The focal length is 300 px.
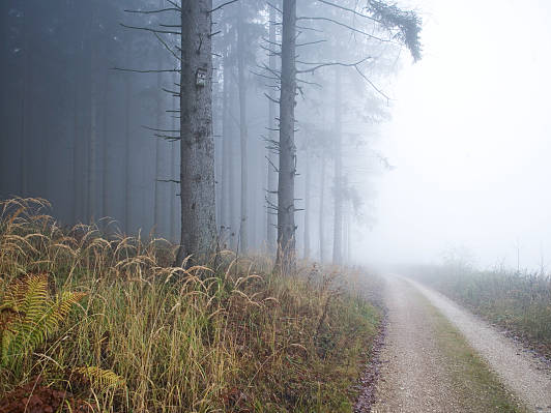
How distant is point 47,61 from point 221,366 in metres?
28.4

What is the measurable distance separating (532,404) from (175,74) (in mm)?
22943

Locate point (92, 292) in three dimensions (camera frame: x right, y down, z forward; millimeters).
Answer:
(-1986, 937, 3320)

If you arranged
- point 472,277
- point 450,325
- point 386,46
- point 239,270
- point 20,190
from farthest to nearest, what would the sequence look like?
1. point 20,190
2. point 386,46
3. point 472,277
4. point 450,325
5. point 239,270

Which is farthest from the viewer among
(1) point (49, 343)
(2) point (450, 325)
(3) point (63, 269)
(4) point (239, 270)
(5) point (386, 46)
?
(5) point (386, 46)

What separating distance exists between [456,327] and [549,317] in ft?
6.07

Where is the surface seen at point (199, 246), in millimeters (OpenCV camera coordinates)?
(-1248, 667, 4976)

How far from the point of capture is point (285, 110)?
782 centimetres

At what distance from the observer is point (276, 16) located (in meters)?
15.6

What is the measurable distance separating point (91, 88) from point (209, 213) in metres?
18.3

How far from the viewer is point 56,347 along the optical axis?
245cm

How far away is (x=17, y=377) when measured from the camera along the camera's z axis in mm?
2228

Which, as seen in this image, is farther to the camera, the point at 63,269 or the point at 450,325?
the point at 450,325

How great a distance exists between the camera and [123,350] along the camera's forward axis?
2.67 meters

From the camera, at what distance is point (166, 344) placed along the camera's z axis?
3.00 m

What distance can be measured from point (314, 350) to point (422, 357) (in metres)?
2.13

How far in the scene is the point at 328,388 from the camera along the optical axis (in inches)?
139

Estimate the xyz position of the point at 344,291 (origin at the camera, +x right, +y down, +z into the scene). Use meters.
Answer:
(1.79, 2.19, 7.68)

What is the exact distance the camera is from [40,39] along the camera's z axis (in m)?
22.2

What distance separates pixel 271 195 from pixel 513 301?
47.6 ft

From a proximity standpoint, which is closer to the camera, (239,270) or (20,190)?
(239,270)

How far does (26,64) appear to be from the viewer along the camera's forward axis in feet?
74.1
